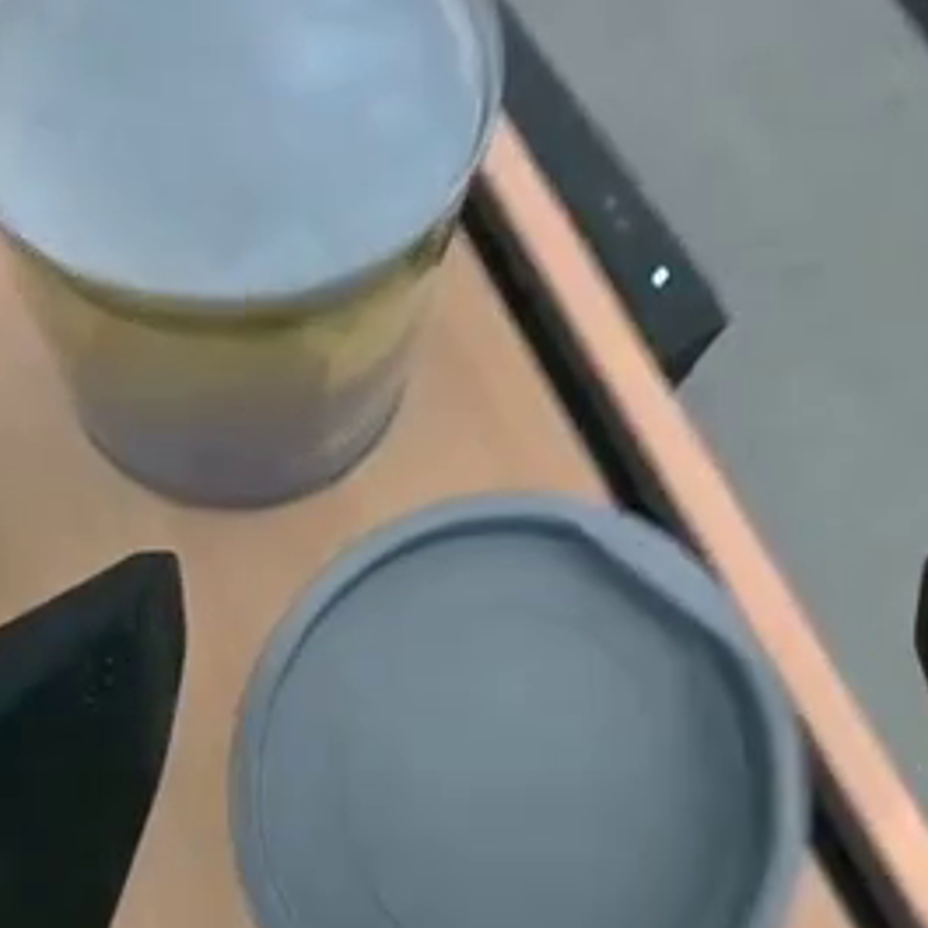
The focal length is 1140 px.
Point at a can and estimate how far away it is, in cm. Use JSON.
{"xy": [520, 758], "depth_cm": 12.9}
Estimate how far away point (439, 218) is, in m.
0.133
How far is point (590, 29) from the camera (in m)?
1.352
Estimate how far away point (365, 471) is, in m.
0.223
